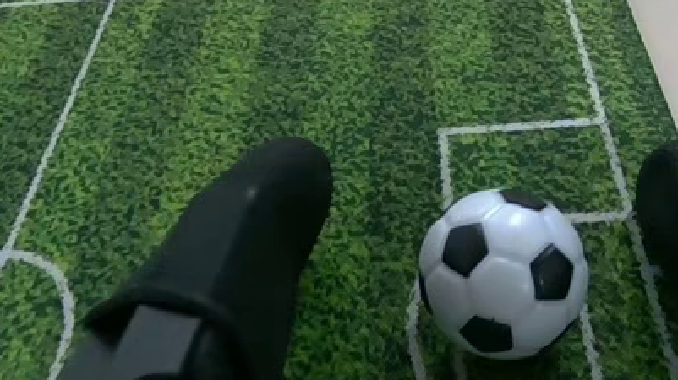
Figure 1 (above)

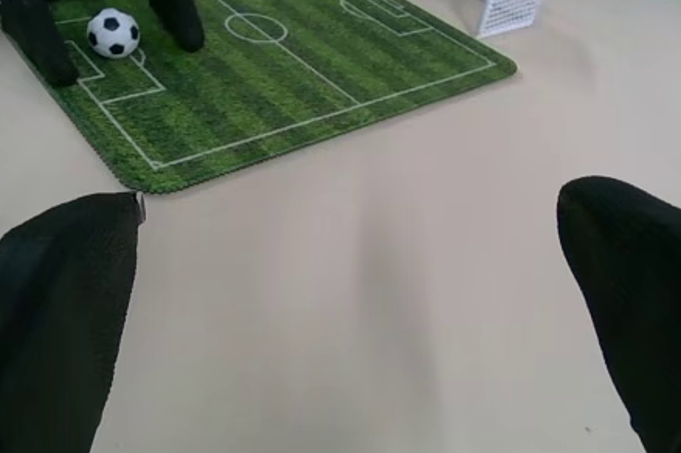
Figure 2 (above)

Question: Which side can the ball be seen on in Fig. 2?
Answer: left

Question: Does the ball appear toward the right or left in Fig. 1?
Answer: right

